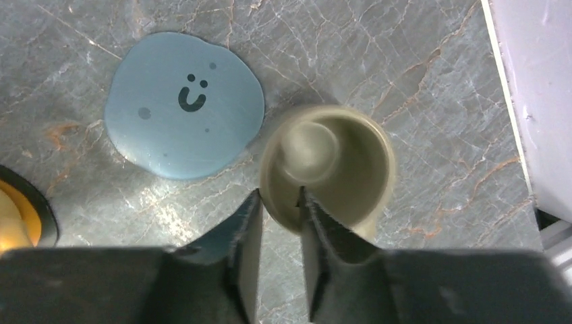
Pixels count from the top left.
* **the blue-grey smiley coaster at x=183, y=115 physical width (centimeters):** 8
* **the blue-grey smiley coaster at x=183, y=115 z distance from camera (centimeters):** 17
